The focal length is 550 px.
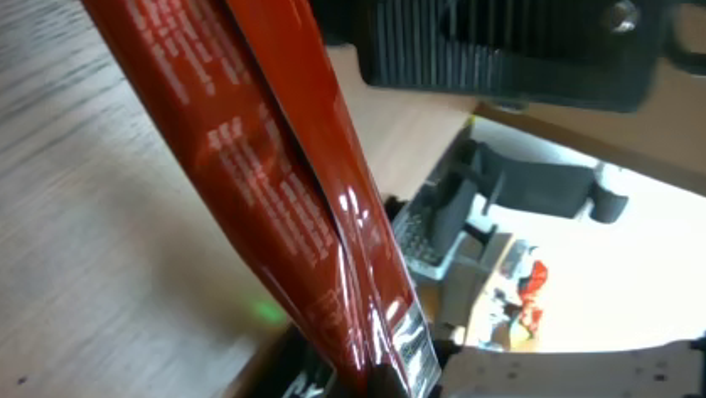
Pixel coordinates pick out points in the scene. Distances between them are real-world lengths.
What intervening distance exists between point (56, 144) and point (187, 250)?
117 millimetres

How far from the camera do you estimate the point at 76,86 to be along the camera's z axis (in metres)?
0.222

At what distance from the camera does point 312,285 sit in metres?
0.082

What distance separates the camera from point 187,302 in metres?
0.346

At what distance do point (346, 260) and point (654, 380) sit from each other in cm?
33.4

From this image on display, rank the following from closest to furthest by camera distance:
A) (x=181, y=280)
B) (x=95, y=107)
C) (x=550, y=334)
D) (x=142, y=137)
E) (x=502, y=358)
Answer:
(x=95, y=107) < (x=142, y=137) < (x=181, y=280) < (x=502, y=358) < (x=550, y=334)

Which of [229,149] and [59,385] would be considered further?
[59,385]

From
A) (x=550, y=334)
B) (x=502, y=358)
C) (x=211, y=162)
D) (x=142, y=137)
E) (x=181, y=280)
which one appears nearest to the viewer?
(x=211, y=162)

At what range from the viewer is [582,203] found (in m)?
2.457

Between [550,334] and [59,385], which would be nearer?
[59,385]

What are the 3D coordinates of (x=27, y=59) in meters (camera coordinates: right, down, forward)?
(-0.118, -0.050, 0.201)

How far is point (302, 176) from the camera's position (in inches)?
3.09

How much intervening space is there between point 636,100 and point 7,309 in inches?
9.63

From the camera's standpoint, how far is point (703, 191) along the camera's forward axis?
781 millimetres

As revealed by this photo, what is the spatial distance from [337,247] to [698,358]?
0.338 meters

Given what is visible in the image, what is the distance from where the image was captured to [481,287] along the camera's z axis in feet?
9.557

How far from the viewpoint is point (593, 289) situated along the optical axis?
9.230ft

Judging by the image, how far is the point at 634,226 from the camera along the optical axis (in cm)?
260.3

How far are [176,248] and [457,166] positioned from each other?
234.4 centimetres

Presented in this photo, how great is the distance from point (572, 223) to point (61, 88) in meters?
2.820

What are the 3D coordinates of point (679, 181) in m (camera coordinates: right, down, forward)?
(0.484, -0.026, 0.792)

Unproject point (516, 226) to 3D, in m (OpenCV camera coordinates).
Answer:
(0.878, 0.149, 2.916)

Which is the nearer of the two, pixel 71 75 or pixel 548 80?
pixel 548 80
